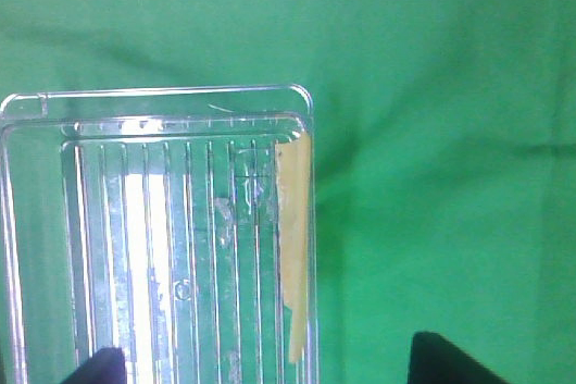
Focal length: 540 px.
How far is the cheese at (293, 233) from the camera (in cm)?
27.7
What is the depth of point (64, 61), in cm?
27.0
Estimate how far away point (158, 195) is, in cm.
27.5
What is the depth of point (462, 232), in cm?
27.1
